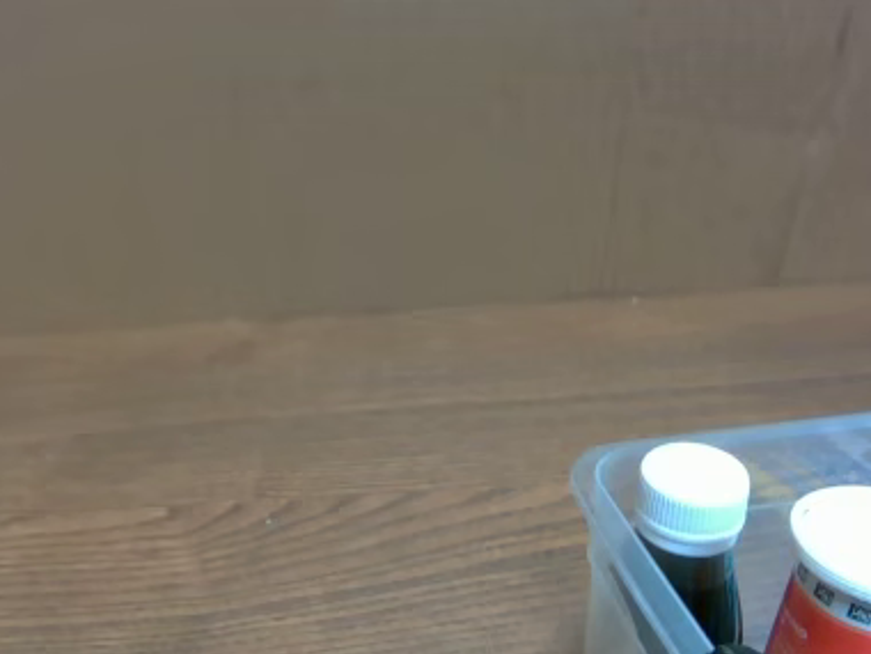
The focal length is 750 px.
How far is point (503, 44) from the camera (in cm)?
51.1
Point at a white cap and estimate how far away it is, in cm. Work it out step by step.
Pixel: (693, 476)
Edge pixels: (687, 553), (698, 443)
Apparent size = √((698 − 687)² + (553 − 443)²) = 111 px
True size ≈ 3.3 cm
Depth = focal length × true size / apparent size = 750 × 3.3 / 111 = 22.3 cm
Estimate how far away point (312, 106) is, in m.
0.53
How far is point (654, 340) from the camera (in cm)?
53.9
